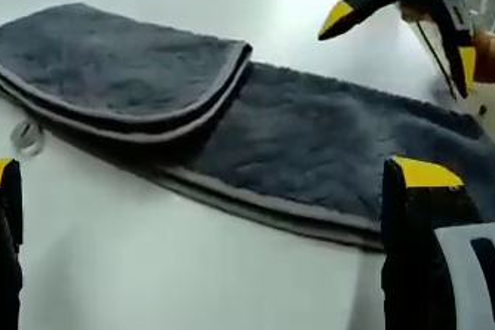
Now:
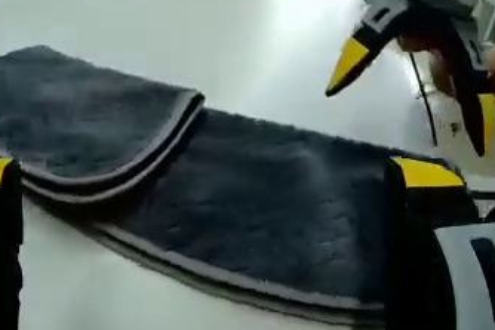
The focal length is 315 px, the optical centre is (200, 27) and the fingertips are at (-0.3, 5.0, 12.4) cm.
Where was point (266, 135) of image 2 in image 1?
[310, 85]
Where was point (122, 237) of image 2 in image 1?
[191, 177]
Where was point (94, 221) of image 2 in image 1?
[158, 163]
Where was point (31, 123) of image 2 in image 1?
[82, 71]
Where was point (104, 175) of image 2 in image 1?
[171, 113]
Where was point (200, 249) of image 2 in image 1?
[271, 185]
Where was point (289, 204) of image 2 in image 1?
[342, 143]
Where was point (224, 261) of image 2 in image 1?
[295, 195]
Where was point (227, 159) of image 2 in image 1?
[278, 104]
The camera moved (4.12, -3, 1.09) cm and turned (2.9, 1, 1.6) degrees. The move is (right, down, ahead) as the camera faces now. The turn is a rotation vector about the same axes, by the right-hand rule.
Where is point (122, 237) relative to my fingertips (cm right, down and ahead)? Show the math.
Same point in image 1: (191, 177)
Lens distortion: too large to triangulate
Depth by eye ≈ 15.6 cm
Right of the camera ≈ -4.8 cm
Down from the camera ≈ 12.8 cm
Offset = (right, down, depth) − fingertips = (-4.8, 12.8, 15.6) − (-0.3, 5.0, 12.4) = (-4.5, 7.8, 3.2) cm
Would the fingertips close on that exact spot? no
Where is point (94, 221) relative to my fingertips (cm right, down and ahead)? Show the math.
Same point in image 1: (158, 163)
Lens distortion: too large to triangulate
Depth by eye ≈ 16.5 cm
Right of the camera ≈ -6.8 cm
Down from the camera ≈ 12.4 cm
Offset = (right, down, depth) − fingertips = (-6.8, 12.4, 16.5) − (-0.3, 5.0, 12.4) = (-6.5, 7.4, 4.1) cm
Would the fingertips close on that exact spot? no
